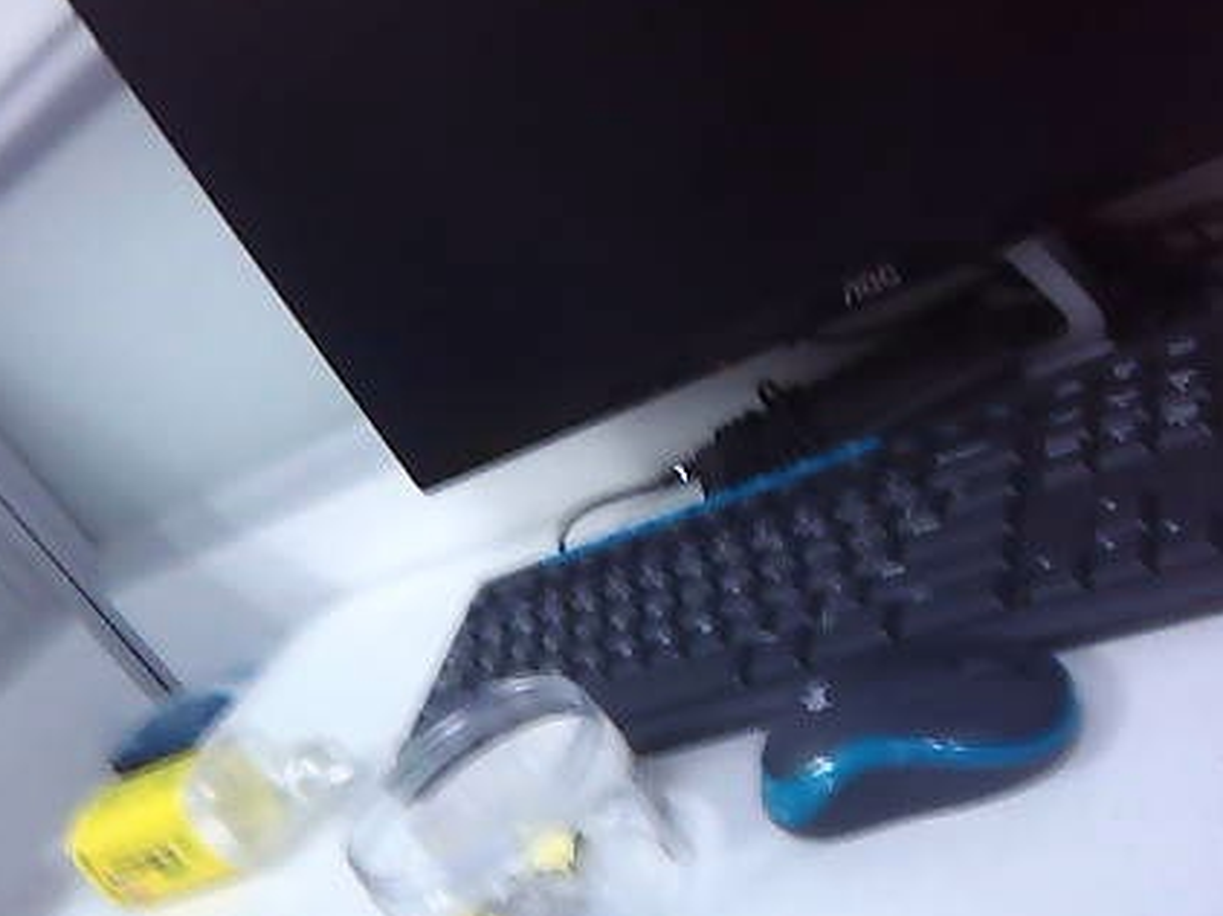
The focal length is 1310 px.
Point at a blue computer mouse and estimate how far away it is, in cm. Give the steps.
Position in the image: (914, 729)
Edges: (764, 770), (1071, 686)
Apparent size = √((1071 - 764)² + (770 - 686)²) = 318 px
Real size ≈ 9.2 cm
Distance = focal length × real size / apparent size = 1310 × 9.2 / 318 = 37.9 cm
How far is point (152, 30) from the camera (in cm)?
57.1
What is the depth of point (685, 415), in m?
0.712
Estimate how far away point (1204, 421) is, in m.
0.423
